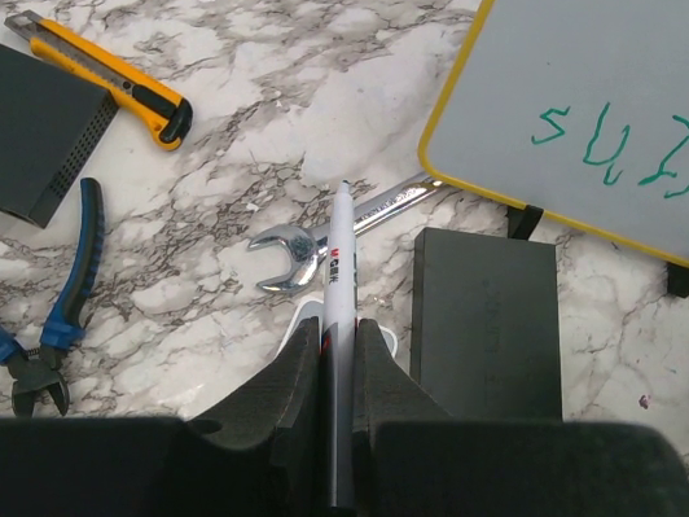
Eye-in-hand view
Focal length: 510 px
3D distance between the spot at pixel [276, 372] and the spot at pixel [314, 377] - 0.3 inches.
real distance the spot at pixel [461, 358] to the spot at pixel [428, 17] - 11.5 inches.
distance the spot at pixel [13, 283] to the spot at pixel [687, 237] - 18.2 inches.
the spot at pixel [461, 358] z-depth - 12.9 inches.
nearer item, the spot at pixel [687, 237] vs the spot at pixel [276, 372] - The spot at pixel [276, 372].
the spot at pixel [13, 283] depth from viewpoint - 12.8 inches.
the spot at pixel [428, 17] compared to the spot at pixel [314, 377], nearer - The spot at pixel [314, 377].
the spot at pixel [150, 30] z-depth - 15.4 inches.
